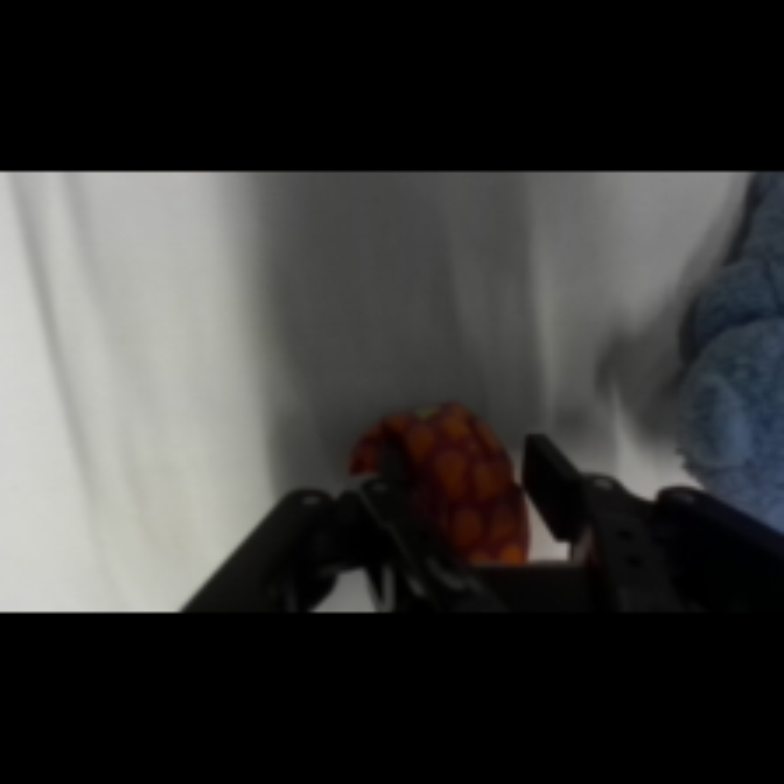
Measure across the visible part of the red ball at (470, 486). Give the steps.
Actual size ≈ 6.0 cm
Edge pixels: (383, 419), (527, 531)
Size in the image = √((527 - 383)² + (531 - 419)²) = 182 px
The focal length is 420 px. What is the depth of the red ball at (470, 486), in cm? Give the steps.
Depth = focal length · actual size / size in the image = 420 · 6.0 / 182 = 13.8 cm
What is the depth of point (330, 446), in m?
0.176
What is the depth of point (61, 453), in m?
0.171
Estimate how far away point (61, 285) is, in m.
0.163
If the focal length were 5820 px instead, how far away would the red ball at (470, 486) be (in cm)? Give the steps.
Depth = focal length · actual size / size in the image = 5820 · 6.0 / 182 = 191.9 cm
